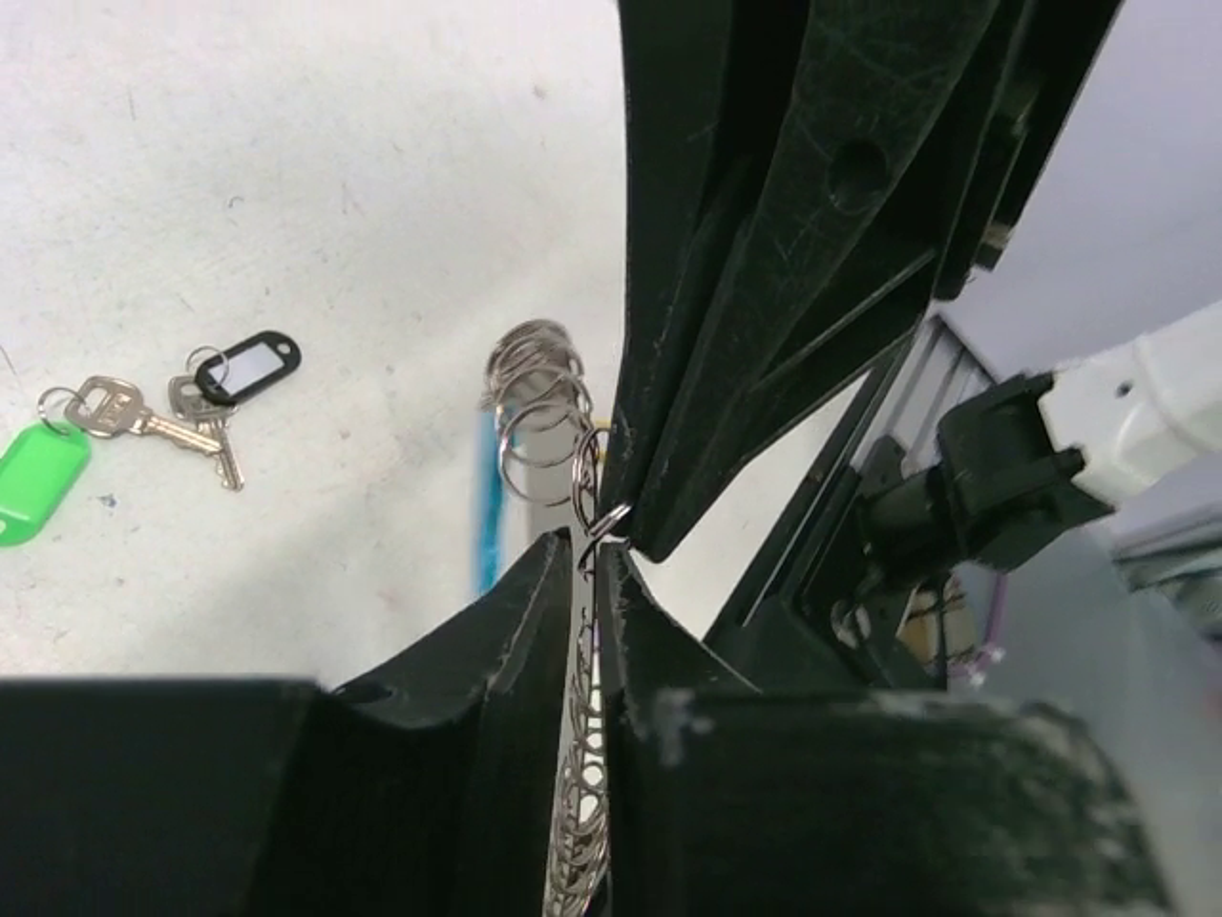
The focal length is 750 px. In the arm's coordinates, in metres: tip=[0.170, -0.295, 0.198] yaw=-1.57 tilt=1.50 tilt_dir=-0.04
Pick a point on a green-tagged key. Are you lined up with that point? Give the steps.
Green-tagged key: pixel (39, 482)
Where the gripper would land if lowered vertically: (336, 743)
Error right in the image ≈ -0.121 m
Error up in the image ≈ 0.069 m
Image right, in the arm's axes = (cos(yaw), sin(yaw)) = (cos(-1.57), sin(-1.57)) = (0.001, -1.000)
Image up, in the arm's axes = (-sin(yaw), cos(yaw)) = (1.000, 0.001)
Move = error right × image right + error up × image up = -0.121 × (0.001, -1.000) + 0.069 × (1.000, 0.001) = (0.069, 0.121) m
Target = tip + move = (0.170, -0.295) + (0.069, 0.121) = (0.239, -0.174) m
Length of the move = √(0.069² + 0.121²) = 0.139 m
Lined up (within 0.02 m)? 0.139 ≥ 0.02, so no
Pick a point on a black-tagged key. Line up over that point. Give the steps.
Black-tagged key: pixel (249, 363)
Where the gripper would land if lowered vertically: (336, 743)
Error right in the image ≈ -0.072 m
Error up in the image ≈ 0.144 m
Image right, in the arm's axes = (cos(yaw), sin(yaw)) = (cos(-1.57), sin(-1.57)) = (0.001, -1.000)
Image up, in the arm's axes = (-sin(yaw), cos(yaw)) = (1.000, 0.001)
Move = error right × image right + error up × image up = -0.072 × (0.001, -1.000) + 0.144 × (1.000, 0.001) = (0.144, 0.072) m
Target = tip + move = (0.170, -0.295) + (0.144, 0.072) = (0.314, -0.223) m
Length of the move = √(0.144² + 0.072²) = 0.161 m
Lined up before the move (within 0.02 m)? 0.161 ≥ 0.02, so no
